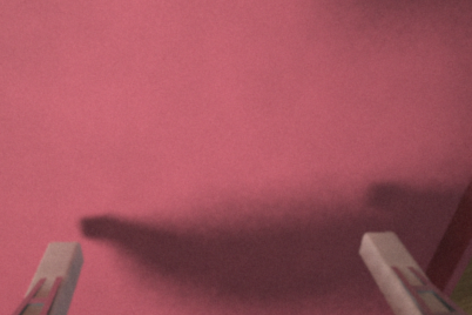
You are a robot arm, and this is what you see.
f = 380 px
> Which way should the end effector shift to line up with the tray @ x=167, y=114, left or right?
left
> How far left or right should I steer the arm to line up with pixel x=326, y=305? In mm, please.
right 58 mm
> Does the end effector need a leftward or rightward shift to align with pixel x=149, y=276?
left
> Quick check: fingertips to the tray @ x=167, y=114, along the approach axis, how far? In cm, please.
roughly 2.0 cm
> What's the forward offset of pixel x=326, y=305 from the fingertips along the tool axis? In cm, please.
roughly 3.8 cm
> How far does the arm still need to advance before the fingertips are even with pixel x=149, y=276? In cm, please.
roughly 2.0 cm
